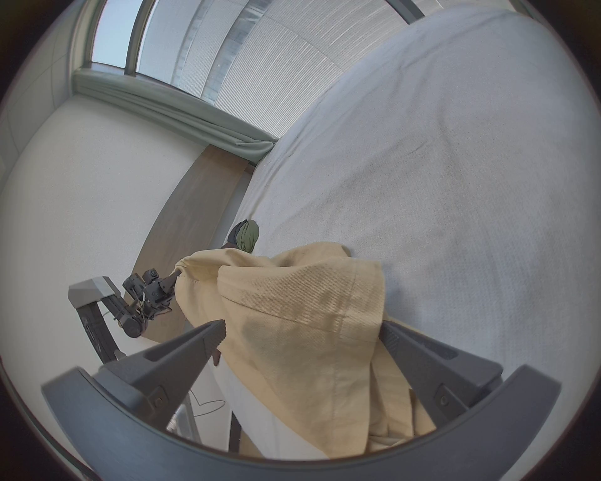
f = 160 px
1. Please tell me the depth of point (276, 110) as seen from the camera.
~0.996 m
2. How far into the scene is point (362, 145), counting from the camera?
~0.241 m
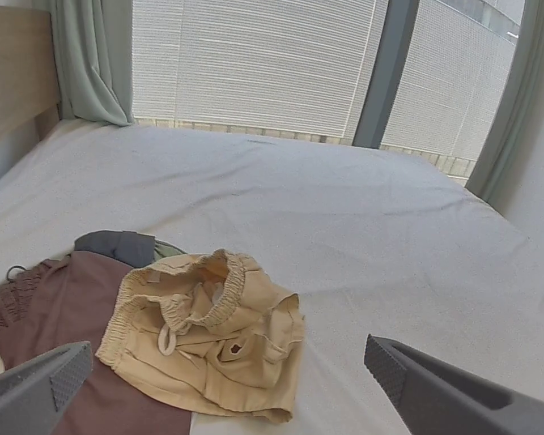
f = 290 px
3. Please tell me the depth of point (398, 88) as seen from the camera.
~1.478 m
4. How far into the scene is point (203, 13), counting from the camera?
~1.094 m
